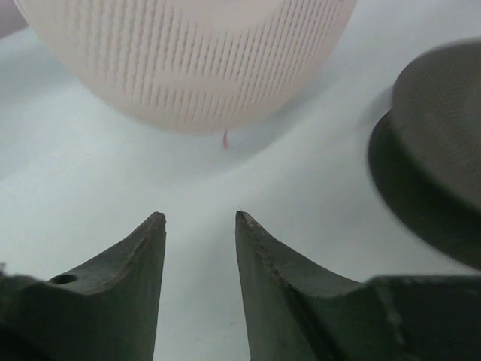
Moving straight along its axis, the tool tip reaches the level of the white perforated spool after 91 millimeters.
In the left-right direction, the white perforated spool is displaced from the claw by 2 millimeters to the left.
